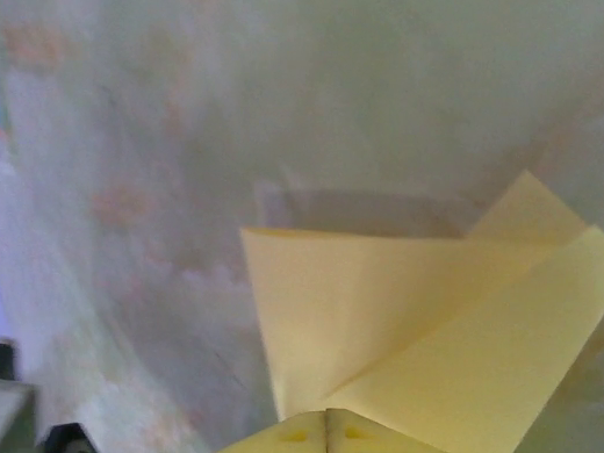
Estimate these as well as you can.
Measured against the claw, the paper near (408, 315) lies right.
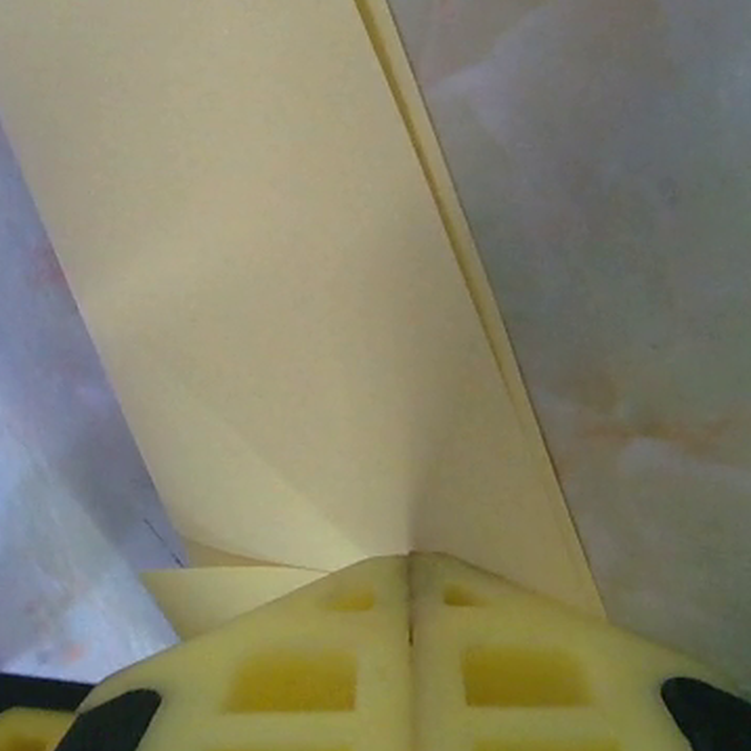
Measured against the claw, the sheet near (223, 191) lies left.
